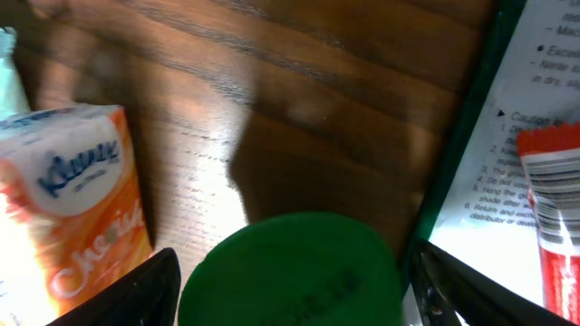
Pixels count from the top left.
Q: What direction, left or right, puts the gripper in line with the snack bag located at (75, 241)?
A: left
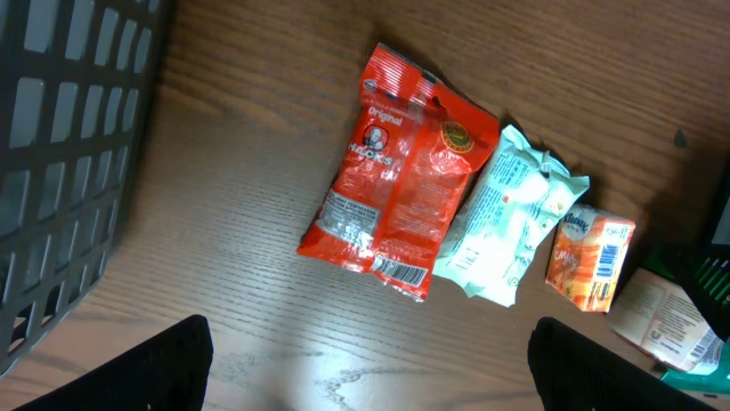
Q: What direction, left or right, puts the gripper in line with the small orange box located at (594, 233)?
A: right
